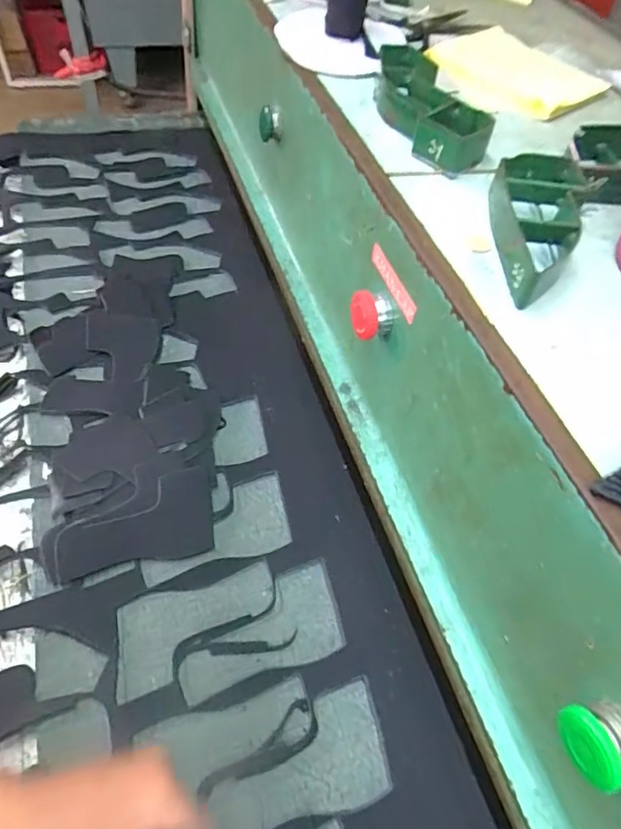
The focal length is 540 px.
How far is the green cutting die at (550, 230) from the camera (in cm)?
37.8
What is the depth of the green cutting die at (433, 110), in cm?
46.2
